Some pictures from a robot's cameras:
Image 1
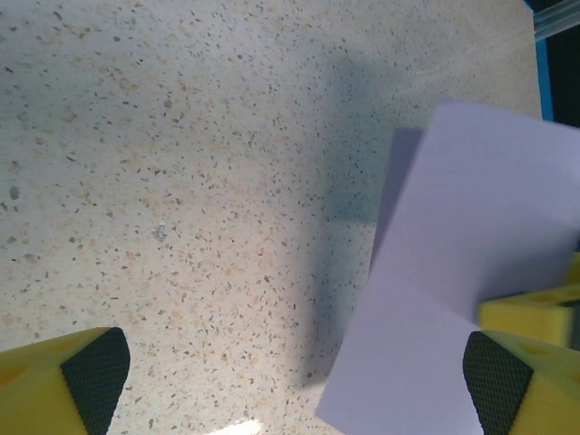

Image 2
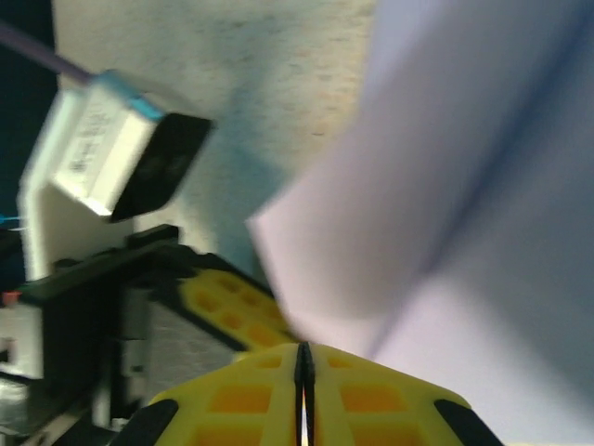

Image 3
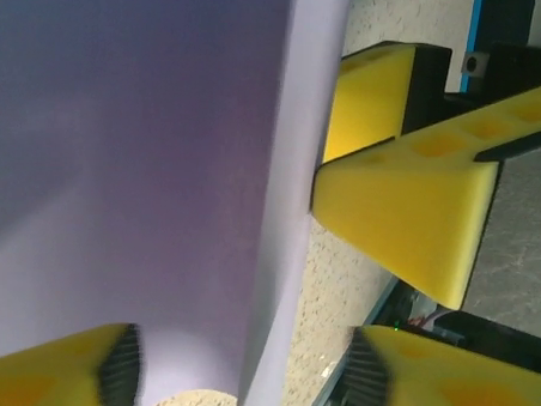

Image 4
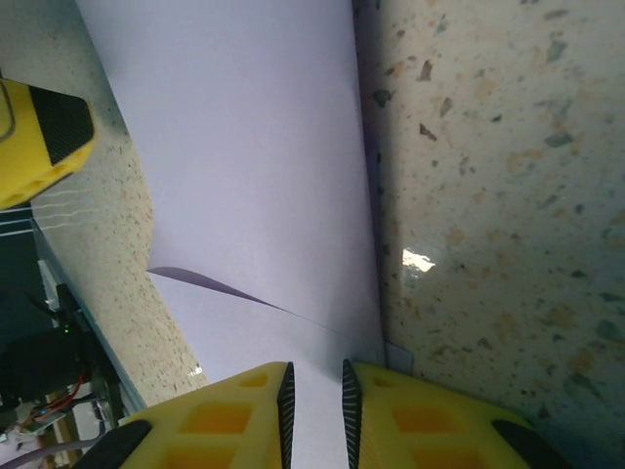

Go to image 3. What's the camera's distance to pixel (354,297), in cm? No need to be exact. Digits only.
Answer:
37
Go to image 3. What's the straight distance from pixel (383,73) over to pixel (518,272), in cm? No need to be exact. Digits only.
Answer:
9
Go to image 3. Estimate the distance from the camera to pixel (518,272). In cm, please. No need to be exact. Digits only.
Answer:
11
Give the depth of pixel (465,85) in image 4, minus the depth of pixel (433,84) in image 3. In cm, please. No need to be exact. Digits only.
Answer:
-12
